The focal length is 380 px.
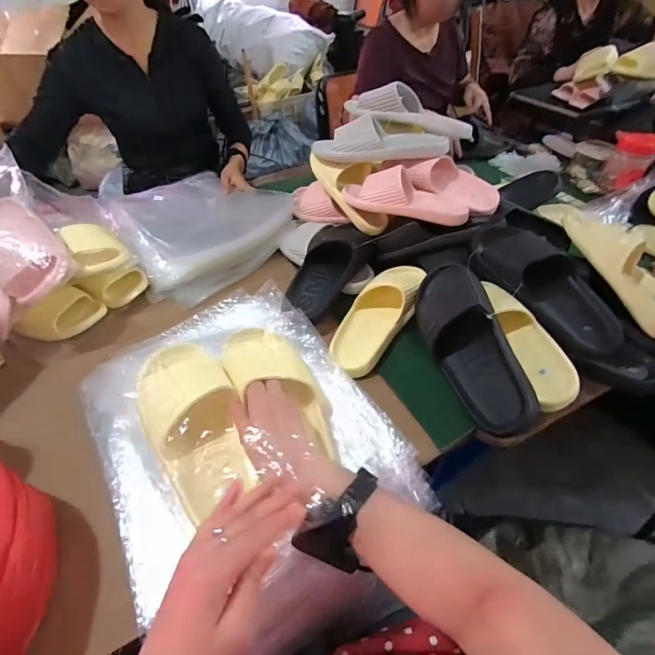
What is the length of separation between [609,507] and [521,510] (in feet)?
0.824

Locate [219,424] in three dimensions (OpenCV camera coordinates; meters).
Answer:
(-0.128, 0.115, 0.453)

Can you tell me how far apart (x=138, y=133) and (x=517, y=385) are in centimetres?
117.4

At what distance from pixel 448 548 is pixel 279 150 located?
2724 mm

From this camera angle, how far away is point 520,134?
4.883ft

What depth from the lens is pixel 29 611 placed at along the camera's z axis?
15.03 inches

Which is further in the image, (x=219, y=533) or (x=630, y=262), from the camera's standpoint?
(x=630, y=262)

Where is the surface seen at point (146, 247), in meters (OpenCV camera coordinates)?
(-0.384, -0.170, 0.811)

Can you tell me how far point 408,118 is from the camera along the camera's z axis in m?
0.792

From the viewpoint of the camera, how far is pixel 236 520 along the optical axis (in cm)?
31.4

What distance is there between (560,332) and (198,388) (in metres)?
0.516

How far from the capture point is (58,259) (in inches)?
23.93

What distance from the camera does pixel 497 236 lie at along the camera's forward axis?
674 mm

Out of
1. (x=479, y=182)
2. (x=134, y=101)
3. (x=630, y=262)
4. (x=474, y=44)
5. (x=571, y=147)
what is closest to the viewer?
(x=630, y=262)

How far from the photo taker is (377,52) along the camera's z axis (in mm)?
1335

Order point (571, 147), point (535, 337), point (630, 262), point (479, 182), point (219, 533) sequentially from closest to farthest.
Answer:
point (219, 533) < point (535, 337) < point (630, 262) < point (479, 182) < point (571, 147)

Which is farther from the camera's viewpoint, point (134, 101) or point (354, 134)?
point (134, 101)

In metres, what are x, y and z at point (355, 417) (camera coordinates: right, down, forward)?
(0.039, 0.124, 0.523)

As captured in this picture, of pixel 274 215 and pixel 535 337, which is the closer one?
pixel 535 337

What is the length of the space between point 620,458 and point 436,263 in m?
0.941

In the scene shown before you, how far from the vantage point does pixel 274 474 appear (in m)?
0.354

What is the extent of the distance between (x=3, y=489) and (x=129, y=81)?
1.043 meters

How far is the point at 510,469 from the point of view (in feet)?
4.298
